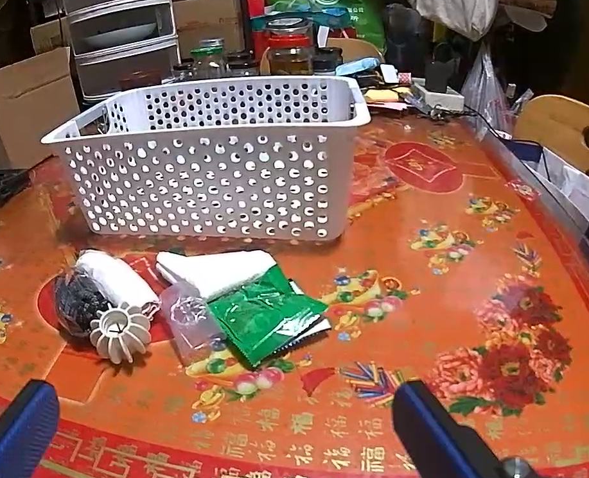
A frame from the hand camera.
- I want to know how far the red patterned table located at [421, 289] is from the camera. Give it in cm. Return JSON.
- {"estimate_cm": 32.5}
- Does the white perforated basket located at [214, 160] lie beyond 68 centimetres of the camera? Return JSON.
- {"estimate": false}
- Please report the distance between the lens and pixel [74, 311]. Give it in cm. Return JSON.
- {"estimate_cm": 24.9}
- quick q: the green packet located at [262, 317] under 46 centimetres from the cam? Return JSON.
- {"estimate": true}
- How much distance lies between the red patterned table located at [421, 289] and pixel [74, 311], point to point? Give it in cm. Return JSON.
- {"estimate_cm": 27.8}
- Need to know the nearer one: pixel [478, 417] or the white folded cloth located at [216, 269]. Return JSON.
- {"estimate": "pixel [478, 417]"}
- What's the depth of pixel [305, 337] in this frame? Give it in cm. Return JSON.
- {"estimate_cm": 26.9}
